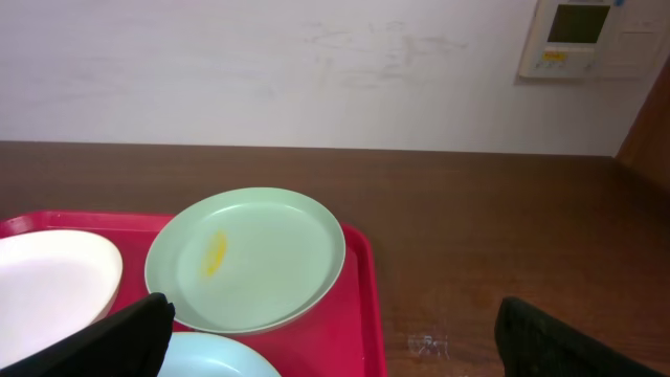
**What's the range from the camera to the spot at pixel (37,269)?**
~0.33 metres

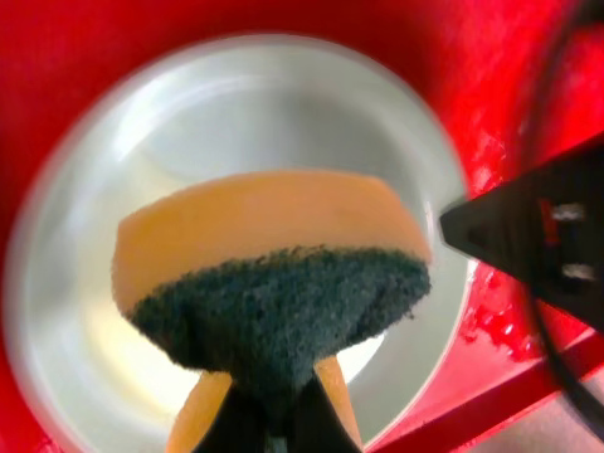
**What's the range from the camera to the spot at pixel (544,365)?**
~0.27 metres

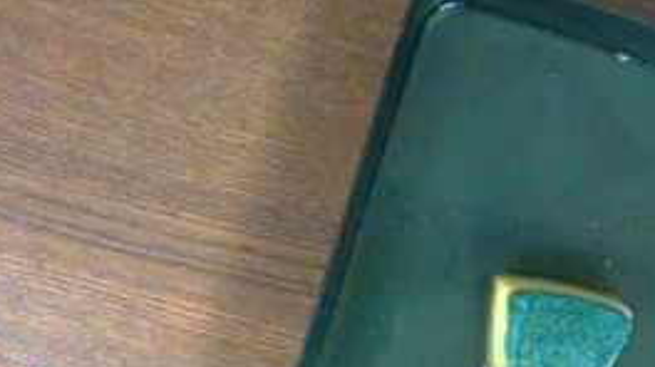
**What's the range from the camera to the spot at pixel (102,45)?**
~0.35 metres

